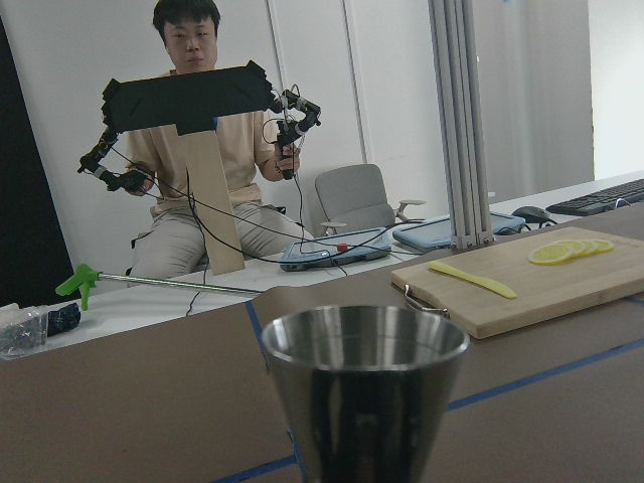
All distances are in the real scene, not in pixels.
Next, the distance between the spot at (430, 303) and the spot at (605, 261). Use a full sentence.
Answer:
The spot at (605, 261) lies at a distance from the spot at (430, 303) of about 235 millimetres.
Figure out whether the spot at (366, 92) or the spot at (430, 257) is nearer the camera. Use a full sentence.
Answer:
In this photo, of the spot at (430, 257) and the spot at (366, 92), the one closer to the camera is the spot at (430, 257).
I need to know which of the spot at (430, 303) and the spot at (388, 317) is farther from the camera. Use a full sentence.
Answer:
Of the spot at (430, 303) and the spot at (388, 317), the camera is farther from the spot at (430, 303).
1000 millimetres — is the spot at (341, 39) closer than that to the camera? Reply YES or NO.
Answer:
NO.
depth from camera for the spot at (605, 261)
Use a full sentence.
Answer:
From where the picture was taken, the spot at (605, 261) is about 602 millimetres away.
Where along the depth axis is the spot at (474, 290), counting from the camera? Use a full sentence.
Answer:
In this image, the depth of the spot at (474, 290) is roughly 579 millimetres.
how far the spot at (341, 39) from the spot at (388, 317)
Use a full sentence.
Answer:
The direct distance between the spot at (341, 39) and the spot at (388, 317) works out to 2633 millimetres.
